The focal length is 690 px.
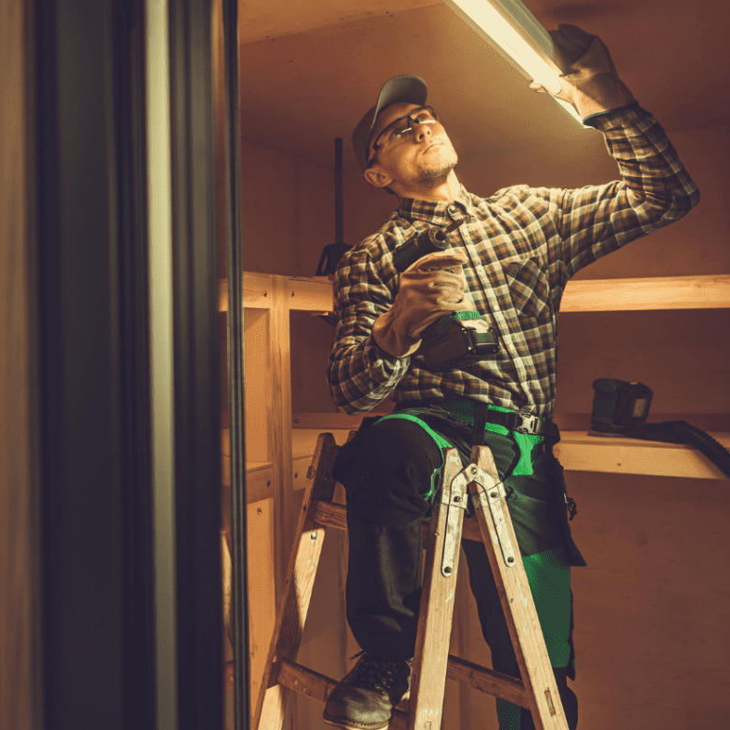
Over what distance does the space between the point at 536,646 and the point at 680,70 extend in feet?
4.69

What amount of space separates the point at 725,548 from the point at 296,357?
1508 mm

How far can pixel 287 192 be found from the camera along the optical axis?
2499 mm

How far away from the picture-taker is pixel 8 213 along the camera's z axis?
1.52ft

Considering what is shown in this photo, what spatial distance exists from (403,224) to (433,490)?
60 cm

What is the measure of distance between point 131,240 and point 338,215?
190 centimetres

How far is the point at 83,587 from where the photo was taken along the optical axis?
45 cm

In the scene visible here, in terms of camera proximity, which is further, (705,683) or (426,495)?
(705,683)

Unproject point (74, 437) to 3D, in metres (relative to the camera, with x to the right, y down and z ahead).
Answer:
(-0.19, 0.05, 0.45)

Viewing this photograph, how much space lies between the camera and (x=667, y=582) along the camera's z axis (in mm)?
2208

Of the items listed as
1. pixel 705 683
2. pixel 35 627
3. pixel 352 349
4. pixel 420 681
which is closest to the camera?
pixel 35 627

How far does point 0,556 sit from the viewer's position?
0.47 meters

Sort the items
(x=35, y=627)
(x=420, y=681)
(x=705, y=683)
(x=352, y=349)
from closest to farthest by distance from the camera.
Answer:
(x=35, y=627), (x=420, y=681), (x=352, y=349), (x=705, y=683)

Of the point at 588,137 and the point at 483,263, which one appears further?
the point at 588,137

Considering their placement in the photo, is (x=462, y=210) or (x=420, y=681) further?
(x=462, y=210)

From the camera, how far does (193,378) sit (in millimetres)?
472

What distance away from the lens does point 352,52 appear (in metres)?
1.63

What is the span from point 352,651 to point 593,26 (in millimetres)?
2040

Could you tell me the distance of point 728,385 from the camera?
218 cm

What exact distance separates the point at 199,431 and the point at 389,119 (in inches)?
48.8

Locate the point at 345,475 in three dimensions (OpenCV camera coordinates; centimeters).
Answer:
(-4, 21, 133)

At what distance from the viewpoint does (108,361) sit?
0.45 m

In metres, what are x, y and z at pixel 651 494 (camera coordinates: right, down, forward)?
(0.90, 0.41, 2.22)
